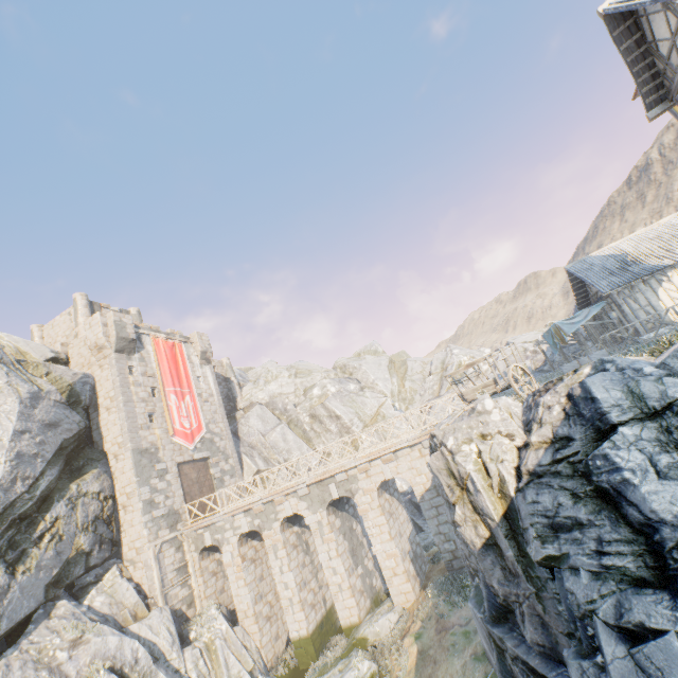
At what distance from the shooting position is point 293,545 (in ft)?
62.7

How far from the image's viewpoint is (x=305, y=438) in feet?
115

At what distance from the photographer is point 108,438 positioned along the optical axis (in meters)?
21.1

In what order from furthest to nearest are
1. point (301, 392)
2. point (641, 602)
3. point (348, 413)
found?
point (301, 392)
point (348, 413)
point (641, 602)

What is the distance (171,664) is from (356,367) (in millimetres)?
30173

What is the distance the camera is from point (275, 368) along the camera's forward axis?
4206 centimetres

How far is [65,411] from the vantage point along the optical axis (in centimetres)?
1905

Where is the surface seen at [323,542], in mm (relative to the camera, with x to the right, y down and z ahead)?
(-797, 10574, 17578)

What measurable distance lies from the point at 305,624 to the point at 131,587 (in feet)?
29.8

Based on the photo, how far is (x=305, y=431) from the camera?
3566cm

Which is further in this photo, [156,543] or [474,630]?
[156,543]

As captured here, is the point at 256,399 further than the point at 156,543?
Yes

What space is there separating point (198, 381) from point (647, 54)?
30475 mm

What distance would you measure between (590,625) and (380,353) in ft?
130

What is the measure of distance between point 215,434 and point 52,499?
11.2 meters

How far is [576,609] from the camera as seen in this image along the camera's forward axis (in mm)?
4820

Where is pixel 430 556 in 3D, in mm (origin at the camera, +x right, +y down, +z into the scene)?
(5486, 13034, 20297)

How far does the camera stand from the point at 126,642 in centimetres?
1430

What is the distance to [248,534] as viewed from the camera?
20344mm

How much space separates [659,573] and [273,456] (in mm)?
29719

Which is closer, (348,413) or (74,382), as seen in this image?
(74,382)

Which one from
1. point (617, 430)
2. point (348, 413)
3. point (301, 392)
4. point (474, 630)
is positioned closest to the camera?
point (617, 430)

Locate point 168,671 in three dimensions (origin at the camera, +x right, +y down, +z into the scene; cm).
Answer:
(-739, 1444, 1473)
